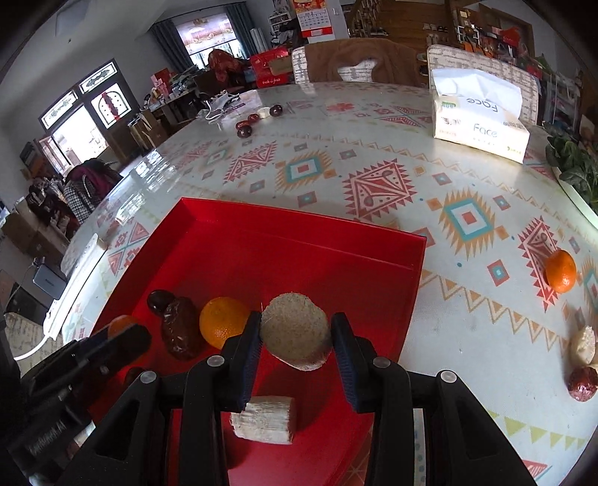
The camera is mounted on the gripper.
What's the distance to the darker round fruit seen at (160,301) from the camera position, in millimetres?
161
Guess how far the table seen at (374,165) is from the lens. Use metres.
0.225
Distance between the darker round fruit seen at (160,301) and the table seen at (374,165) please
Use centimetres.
24.7
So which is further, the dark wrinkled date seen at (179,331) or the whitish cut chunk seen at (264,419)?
dark wrinkled date
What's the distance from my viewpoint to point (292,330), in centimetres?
10.1
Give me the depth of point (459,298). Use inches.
4.9
